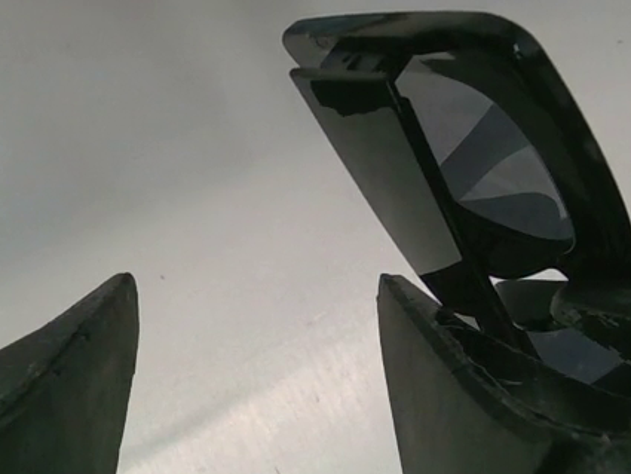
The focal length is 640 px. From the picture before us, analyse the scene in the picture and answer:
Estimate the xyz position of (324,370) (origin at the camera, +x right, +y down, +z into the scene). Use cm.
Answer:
(0.3, 5.6, 27.1)

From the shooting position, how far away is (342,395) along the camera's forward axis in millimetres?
274

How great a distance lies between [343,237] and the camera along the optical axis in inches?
10.65

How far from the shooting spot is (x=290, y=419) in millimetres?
268

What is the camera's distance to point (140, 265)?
0.246 m

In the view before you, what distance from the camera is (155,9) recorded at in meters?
0.242

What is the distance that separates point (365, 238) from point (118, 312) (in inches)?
6.40

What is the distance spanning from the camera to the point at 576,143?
90 millimetres

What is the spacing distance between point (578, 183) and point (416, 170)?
2.3 cm

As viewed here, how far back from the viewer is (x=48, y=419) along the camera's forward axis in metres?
0.084

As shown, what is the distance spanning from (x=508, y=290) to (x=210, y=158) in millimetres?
141

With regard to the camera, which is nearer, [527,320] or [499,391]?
[499,391]

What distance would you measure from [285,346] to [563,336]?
14.6 centimetres

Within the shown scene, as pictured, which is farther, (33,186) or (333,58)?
(33,186)

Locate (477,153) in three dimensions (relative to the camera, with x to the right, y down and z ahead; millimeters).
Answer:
(24, -13, 98)

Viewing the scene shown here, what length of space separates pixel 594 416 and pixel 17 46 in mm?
229

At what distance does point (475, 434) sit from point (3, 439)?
5.7 cm

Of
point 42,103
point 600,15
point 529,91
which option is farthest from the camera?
point 600,15

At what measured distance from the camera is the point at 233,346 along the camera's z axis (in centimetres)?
25.9

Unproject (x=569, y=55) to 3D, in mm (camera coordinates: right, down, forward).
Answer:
(115, -83, 299)

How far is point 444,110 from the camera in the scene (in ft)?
0.294

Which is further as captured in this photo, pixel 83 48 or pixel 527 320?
pixel 83 48

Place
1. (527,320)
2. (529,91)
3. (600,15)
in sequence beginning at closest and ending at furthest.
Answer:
1. (529,91)
2. (527,320)
3. (600,15)
